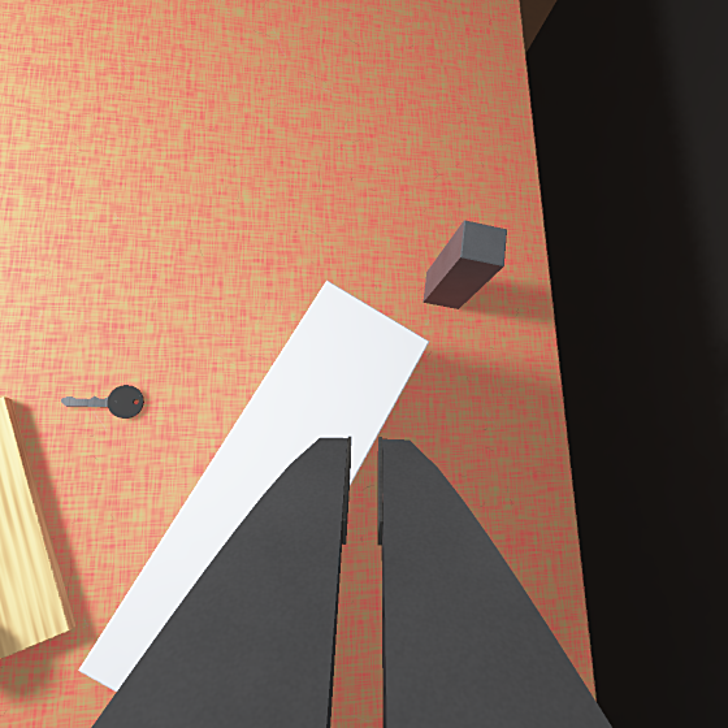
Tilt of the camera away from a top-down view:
16 deg
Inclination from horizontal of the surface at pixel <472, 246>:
0 deg
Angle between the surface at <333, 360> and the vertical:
90 deg
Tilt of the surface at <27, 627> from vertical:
90 deg
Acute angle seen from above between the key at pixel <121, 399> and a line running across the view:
9 deg
